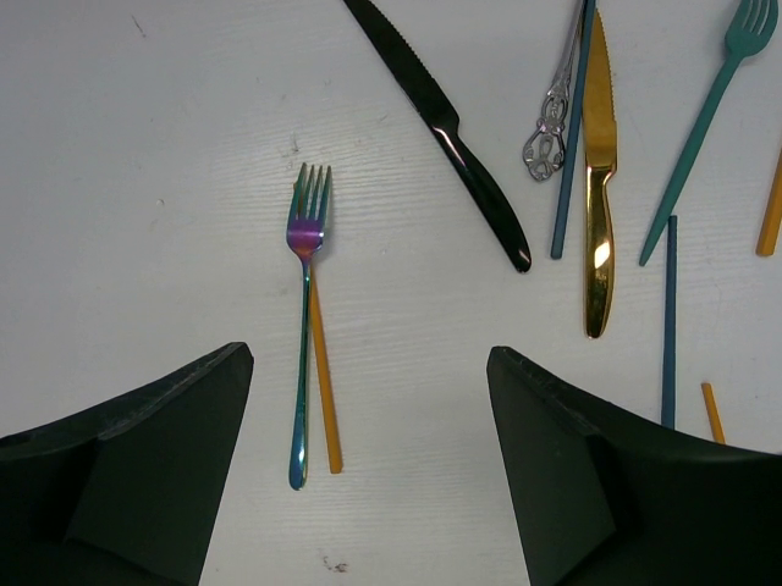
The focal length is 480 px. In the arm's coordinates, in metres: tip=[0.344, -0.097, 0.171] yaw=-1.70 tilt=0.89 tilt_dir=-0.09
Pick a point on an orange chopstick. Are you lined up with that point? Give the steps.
Orange chopstick: pixel (712, 412)
Spot straight below the gripper: (390, 330)
Offset right in the picture ≈ 0.197 m
Offset up in the picture ≈ -0.048 m
Picture right, in the arm's axes = (cos(yaw), sin(yaw)) = (cos(-1.70), sin(-1.70)) = (-0.129, -0.992)
Picture up, in the arm's axes = (-sin(yaw), cos(yaw)) = (0.992, -0.129)
Move = offset right · picture right + offset up · picture up = 0.197 · (-0.129, -0.992) + (-0.048) · (0.992, -0.129) = (-0.073, -0.189) m
Goal = tip + move = (0.344, -0.097) + (-0.073, -0.189) = (0.271, -0.286) m
Length of the move = √((-0.073)² + (-0.189)²) = 0.203 m
Lined up (within 0.02 m)? 0.203 ≥ 0.02, so no
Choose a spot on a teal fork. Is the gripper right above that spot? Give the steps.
Teal fork: pixel (753, 25)
Spot straight below the gripper: (390, 330)
Offset right in the picture ≈ 0.208 m
Offset up in the picture ≈ 0.177 m
Picture right, in the arm's axes = (cos(yaw), sin(yaw)) = (cos(-1.70), sin(-1.70)) = (-0.129, -0.992)
Picture up, in the arm's axes = (-sin(yaw), cos(yaw)) = (0.992, -0.129)
Move = offset right · picture right + offset up · picture up = 0.208 · (-0.129, -0.992) + 0.177 · (0.992, -0.129) = (0.149, -0.229) m
Goal = tip + move = (0.344, -0.097) + (0.149, -0.229) = (0.493, -0.326) m
Length of the move = √(0.149² + (-0.229)²) = 0.273 m
Lined up (within 0.02 m)? 0.273 ≥ 0.02, so no
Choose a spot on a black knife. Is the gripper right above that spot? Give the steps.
Black knife: pixel (403, 61)
Spot straight below the gripper: (390, 330)
Offset right in the picture ≈ 0.009 m
Offset up in the picture ≈ 0.166 m
Picture right, in the arm's axes = (cos(yaw), sin(yaw)) = (cos(-1.70), sin(-1.70)) = (-0.129, -0.992)
Picture up, in the arm's axes = (-sin(yaw), cos(yaw)) = (0.992, -0.129)
Move = offset right · picture right + offset up · picture up = 0.009 · (-0.129, -0.992) + 0.166 · (0.992, -0.129) = (0.164, -0.030) m
Goal = tip + move = (0.344, -0.097) + (0.164, -0.030) = (0.508, -0.127) m
Length of the move = √(0.164² + (-0.030)²) = 0.167 m
Lined up (within 0.02 m)? 0.167 ≥ 0.02, so no
